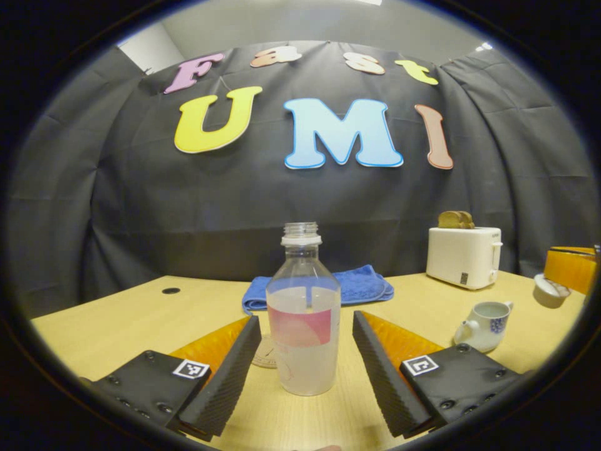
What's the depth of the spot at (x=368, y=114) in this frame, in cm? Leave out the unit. 55.8
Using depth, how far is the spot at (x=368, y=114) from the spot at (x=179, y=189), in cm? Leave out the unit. 70.0
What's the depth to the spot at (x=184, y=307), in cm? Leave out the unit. 38.6
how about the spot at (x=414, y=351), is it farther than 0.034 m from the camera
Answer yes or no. yes
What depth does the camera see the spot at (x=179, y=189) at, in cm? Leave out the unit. 57.3
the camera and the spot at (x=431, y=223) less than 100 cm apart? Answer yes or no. yes
